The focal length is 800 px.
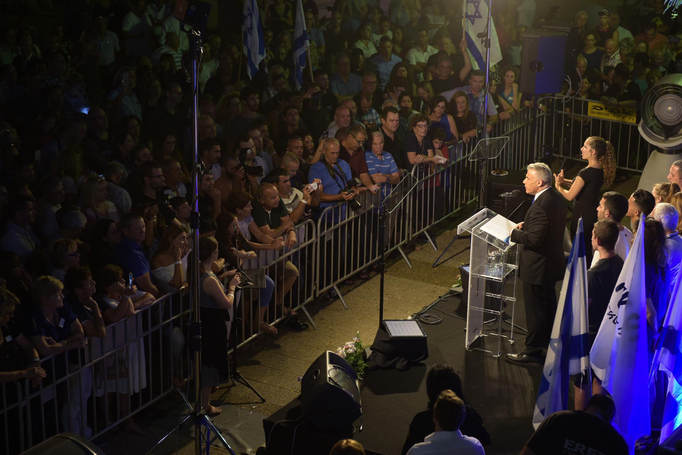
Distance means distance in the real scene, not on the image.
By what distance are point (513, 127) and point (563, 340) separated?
7031 millimetres

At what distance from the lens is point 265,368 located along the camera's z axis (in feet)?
25.2

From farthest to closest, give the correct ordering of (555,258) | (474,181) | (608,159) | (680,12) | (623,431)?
(680,12)
(474,181)
(608,159)
(555,258)
(623,431)

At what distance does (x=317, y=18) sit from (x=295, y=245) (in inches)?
278

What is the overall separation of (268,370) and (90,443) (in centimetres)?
379

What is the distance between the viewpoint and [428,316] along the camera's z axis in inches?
334

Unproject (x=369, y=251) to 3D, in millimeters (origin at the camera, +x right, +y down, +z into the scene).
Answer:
(348, 292, 9711)

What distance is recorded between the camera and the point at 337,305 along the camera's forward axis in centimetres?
901

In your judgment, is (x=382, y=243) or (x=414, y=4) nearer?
(x=382, y=243)

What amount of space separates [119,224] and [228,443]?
2.10m

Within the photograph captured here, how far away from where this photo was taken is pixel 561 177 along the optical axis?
910 centimetres

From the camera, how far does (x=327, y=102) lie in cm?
1188

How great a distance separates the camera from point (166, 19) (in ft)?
39.2

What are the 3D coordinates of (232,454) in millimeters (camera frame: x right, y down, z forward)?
(-814, 1708, 6055)

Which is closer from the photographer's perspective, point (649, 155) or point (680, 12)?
point (649, 155)

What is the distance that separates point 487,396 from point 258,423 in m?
1.97

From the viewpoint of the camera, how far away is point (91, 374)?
6254 millimetres

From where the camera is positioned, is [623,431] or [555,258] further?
[555,258]

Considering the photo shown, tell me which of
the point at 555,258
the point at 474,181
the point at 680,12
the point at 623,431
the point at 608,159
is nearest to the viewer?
the point at 623,431

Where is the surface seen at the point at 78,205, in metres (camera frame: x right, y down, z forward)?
(-2.51, -0.21, 7.70)

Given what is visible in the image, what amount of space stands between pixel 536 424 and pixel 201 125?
5.25 metres

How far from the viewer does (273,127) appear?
1098cm
